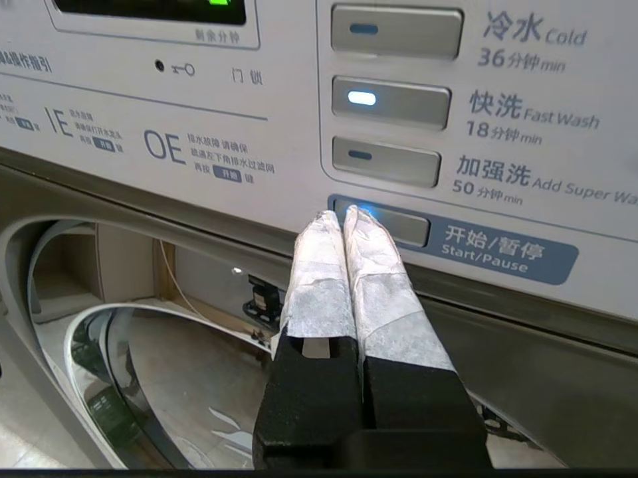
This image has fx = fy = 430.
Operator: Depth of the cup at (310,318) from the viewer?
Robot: I can't spot any cup.
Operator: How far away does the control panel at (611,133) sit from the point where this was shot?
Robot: That's 9.6 centimetres.
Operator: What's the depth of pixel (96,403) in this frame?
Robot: It's roughly 43.5 centimetres from the lens.
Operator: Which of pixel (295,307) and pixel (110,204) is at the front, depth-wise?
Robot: Pixel (295,307), I think.
